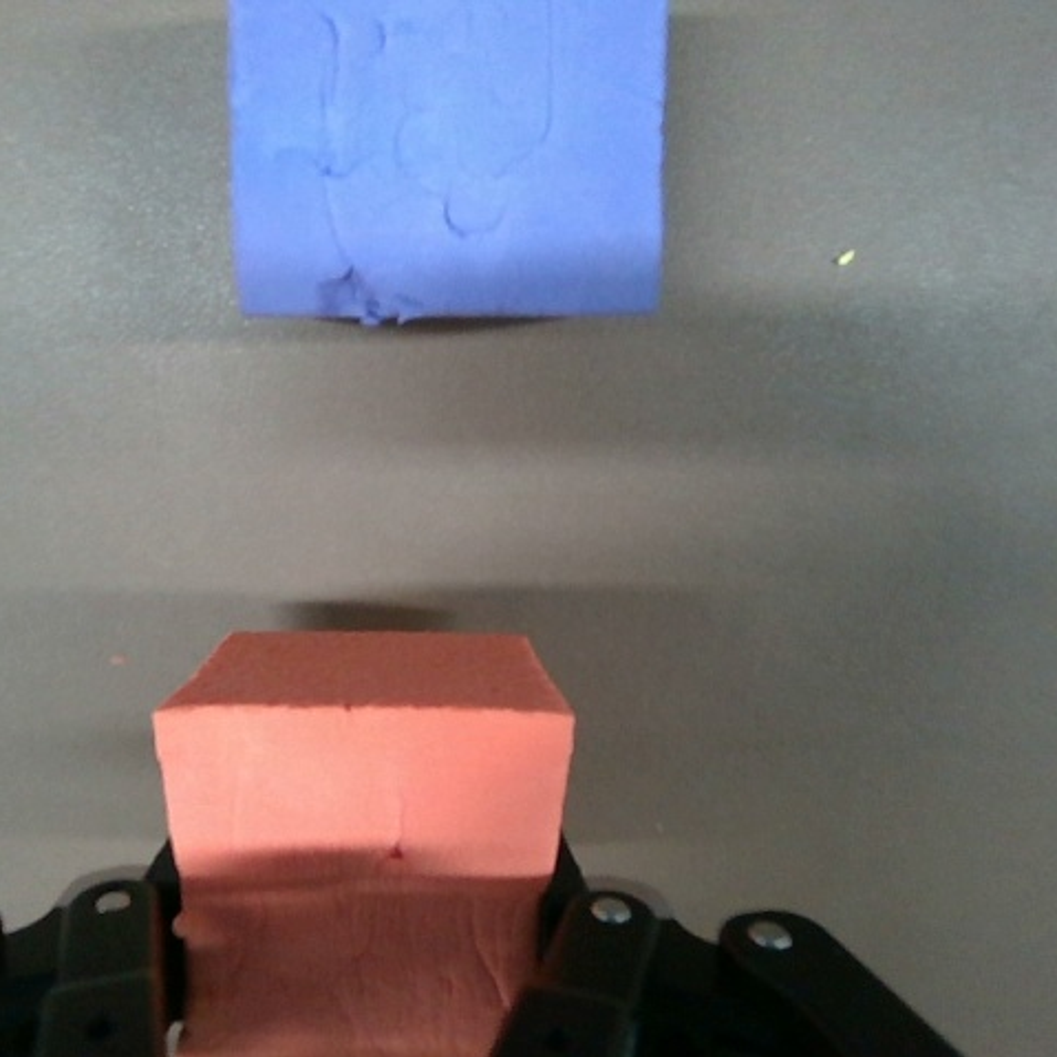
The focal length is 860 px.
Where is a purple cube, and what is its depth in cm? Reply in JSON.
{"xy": [446, 157], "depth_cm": 11.9}
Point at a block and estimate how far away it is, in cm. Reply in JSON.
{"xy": [362, 819], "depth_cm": 12.2}
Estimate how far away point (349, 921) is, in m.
0.12
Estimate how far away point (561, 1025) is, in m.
0.09
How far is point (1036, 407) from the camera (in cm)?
18.2
